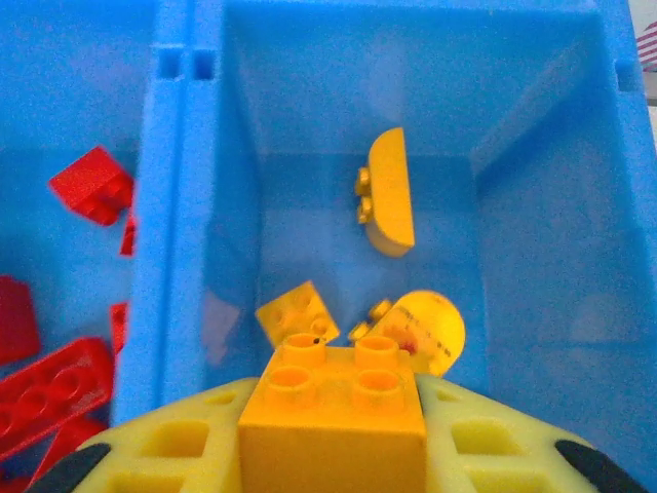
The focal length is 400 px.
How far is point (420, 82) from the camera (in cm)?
17.2
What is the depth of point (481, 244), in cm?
22.9
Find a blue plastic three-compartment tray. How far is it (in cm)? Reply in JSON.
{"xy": [516, 100], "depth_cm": 18.0}
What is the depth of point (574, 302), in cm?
15.3
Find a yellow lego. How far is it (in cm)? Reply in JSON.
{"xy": [382, 182], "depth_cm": 20.5}
